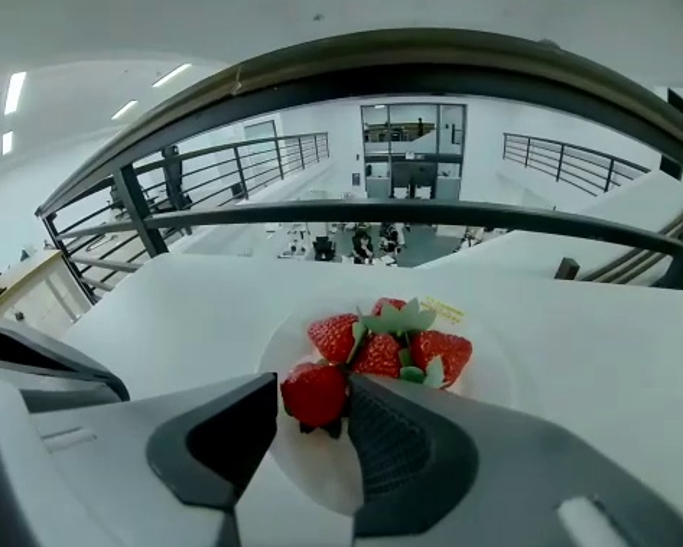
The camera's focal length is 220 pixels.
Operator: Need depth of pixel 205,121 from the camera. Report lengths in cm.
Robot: 27 centimeters, roughly.
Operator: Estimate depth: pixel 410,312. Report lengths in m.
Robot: Approximately 0.13 meters.
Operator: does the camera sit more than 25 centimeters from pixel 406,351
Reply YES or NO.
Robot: NO
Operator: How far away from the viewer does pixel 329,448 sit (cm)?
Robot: Its depth is about 10 centimeters.
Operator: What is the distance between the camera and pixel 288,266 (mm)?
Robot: Close to 251 millimeters.
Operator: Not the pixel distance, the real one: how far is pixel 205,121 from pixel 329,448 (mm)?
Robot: It comes to 437 millimeters.
